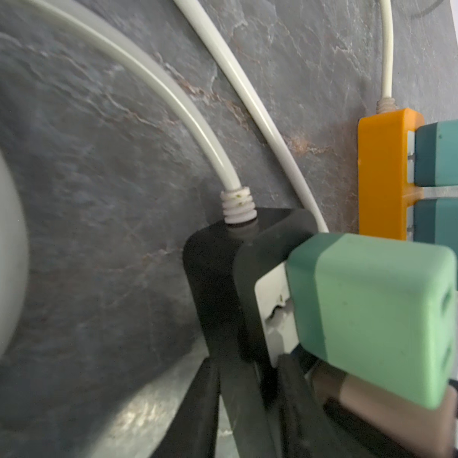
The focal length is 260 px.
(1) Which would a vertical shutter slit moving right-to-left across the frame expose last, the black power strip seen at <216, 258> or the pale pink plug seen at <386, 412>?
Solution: The black power strip
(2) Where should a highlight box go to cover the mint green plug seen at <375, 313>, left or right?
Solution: Right
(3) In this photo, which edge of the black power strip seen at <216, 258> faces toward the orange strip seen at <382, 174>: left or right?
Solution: Right
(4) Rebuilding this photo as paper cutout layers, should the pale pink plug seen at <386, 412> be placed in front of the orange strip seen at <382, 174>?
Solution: Yes
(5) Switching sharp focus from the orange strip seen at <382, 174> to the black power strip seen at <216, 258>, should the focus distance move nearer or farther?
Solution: Nearer
